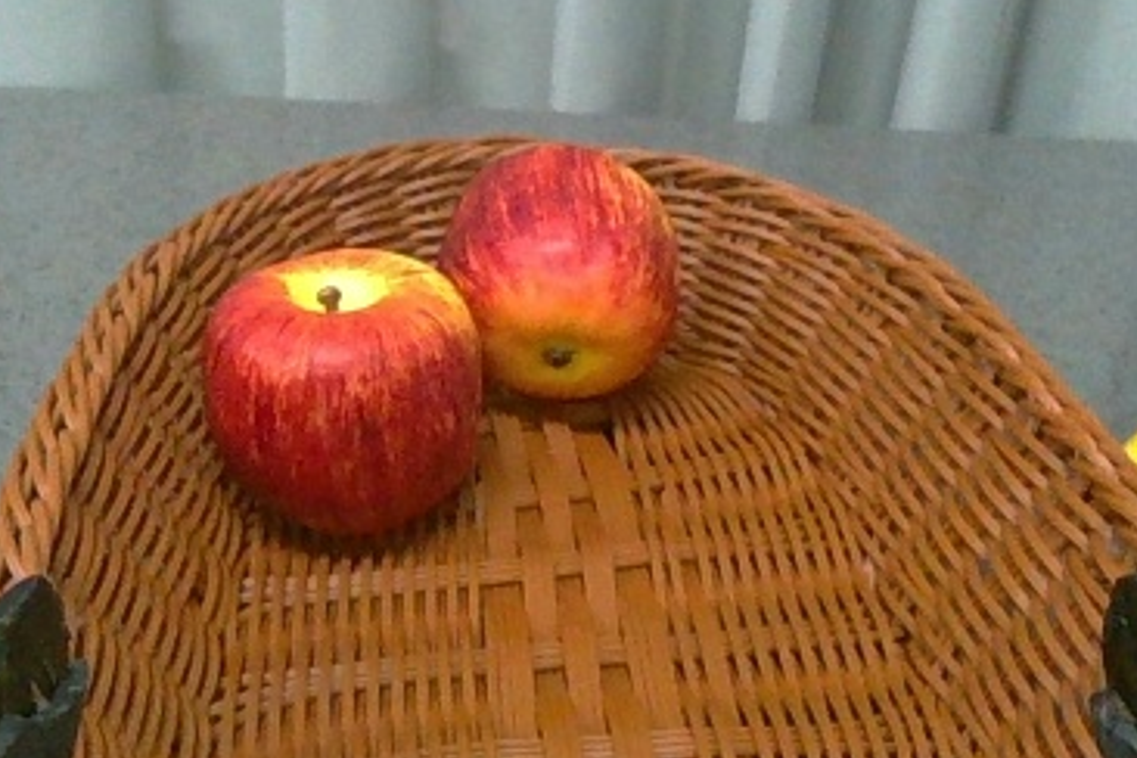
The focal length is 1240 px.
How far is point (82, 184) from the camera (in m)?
0.55
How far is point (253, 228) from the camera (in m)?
0.38
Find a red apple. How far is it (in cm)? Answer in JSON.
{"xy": [340, 349], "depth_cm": 29.4}
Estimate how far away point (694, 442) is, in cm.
36.6
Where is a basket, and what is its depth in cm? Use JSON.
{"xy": [684, 750], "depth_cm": 26.9}
